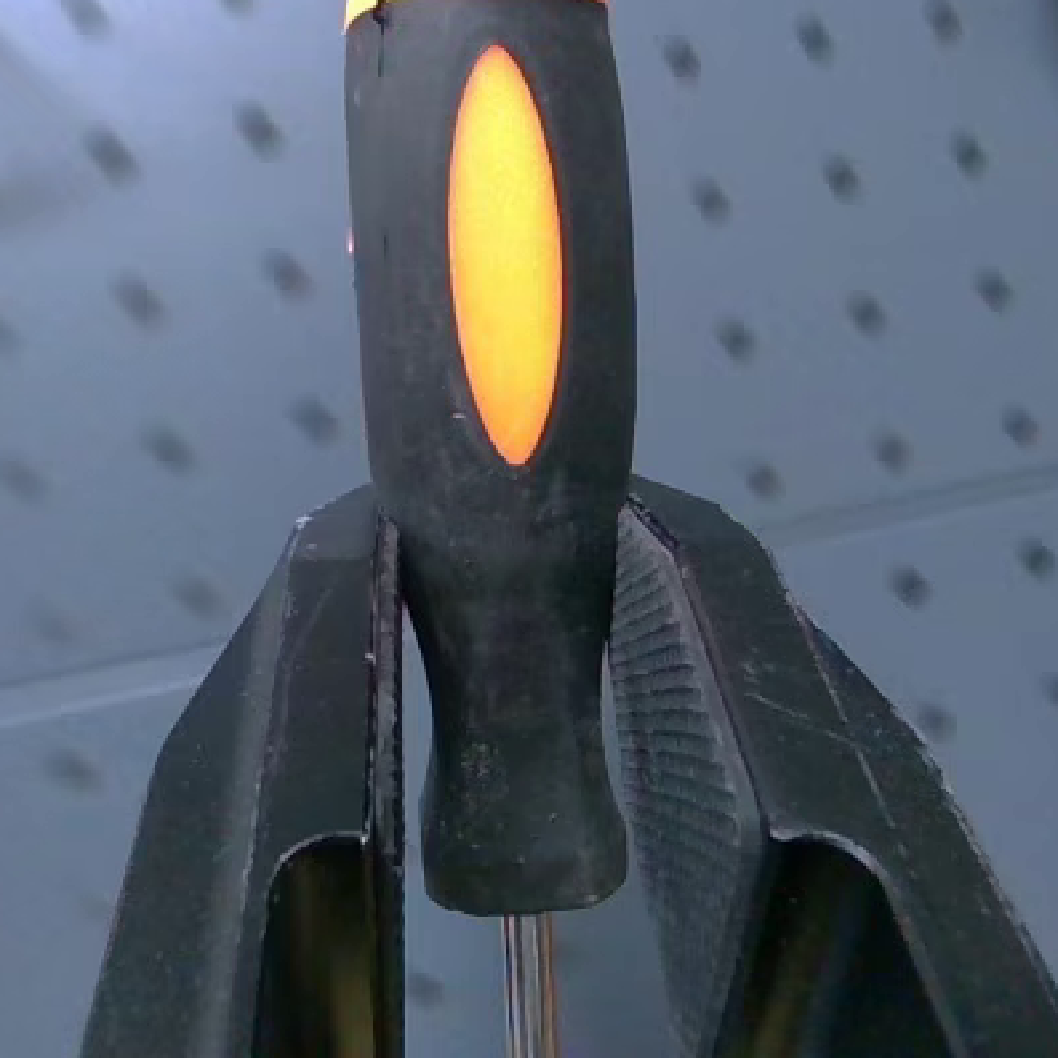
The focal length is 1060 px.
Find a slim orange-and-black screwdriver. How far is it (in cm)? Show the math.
Position in the image: (483, 99)
Endpoints: (375, 479), (631, 463)
Size in pixels = √((631 - 375)² + (479 - 463)²) = 256 px
Physical size ≈ 2.2 cm
Depth = focal length · physical size / size in pixels = 1060 · 2.2 / 256 = 9.1 cm
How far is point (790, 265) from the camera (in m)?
0.202
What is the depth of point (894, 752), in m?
0.064
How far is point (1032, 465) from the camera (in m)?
0.208
